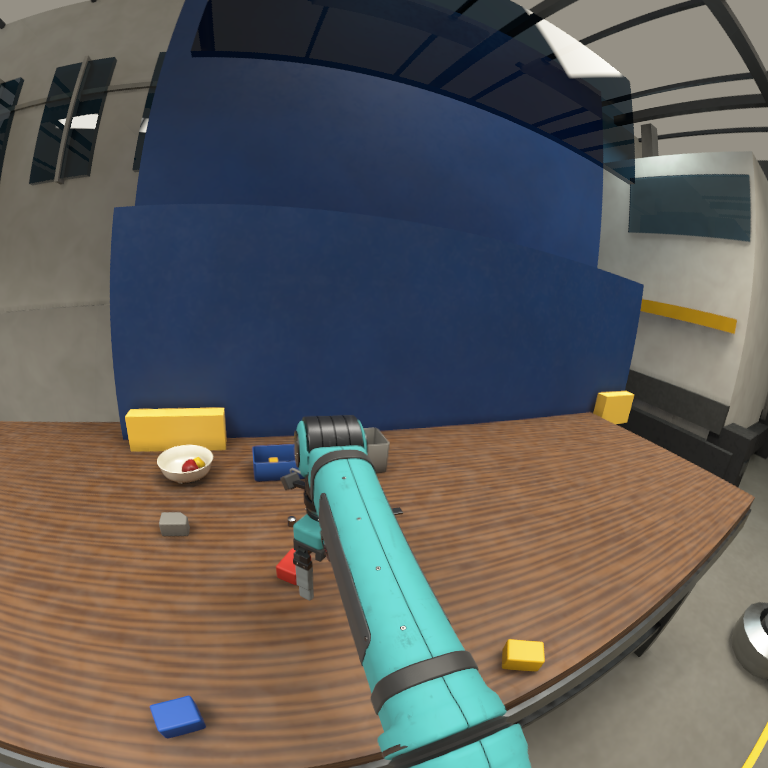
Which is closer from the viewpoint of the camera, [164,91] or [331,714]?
[331,714]

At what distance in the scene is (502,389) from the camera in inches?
55.06

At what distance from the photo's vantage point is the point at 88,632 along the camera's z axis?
13.54 inches

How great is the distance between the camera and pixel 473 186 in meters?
1.622

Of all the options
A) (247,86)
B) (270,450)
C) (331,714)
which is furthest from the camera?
(247,86)

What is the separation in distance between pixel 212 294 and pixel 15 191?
3.354 metres

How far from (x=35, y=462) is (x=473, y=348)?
4.906 ft

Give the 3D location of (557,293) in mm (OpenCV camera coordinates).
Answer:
(712, -371, 1366)

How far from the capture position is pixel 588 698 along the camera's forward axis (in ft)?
2.964

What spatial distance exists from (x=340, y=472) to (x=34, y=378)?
3.730 meters

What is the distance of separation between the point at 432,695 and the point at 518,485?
87.2 cm

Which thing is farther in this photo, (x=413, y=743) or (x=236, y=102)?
(x=236, y=102)

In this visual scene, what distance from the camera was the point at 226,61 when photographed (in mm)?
1049

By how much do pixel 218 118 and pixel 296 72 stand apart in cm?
40.2

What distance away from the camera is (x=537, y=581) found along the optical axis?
59.9cm

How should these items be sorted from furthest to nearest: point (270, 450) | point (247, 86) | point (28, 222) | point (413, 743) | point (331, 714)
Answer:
1. point (28, 222)
2. point (247, 86)
3. point (270, 450)
4. point (331, 714)
5. point (413, 743)

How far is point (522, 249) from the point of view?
4.091 ft

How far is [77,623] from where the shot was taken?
349mm

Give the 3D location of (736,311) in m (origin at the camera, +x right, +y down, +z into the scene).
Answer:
(3.103, -0.638, 2.137)

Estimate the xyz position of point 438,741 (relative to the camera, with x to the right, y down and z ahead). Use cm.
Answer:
(3.2, 20.8, 14.0)

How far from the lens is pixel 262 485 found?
855mm

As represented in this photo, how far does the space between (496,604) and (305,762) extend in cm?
41.2
